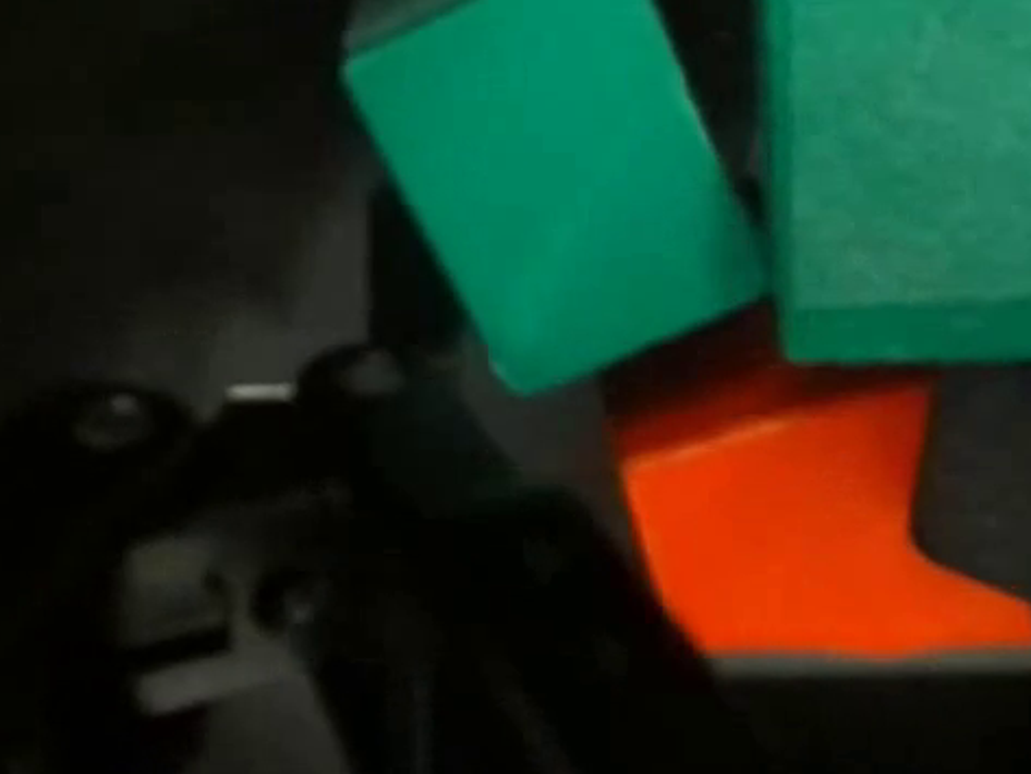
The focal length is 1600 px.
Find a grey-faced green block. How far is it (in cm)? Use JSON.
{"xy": [519, 94], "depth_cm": 13.1}
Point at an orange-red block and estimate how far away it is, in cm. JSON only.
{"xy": [772, 448], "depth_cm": 14.1}
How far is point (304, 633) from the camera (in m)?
0.121
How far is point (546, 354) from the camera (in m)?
0.137
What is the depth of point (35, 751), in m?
0.096
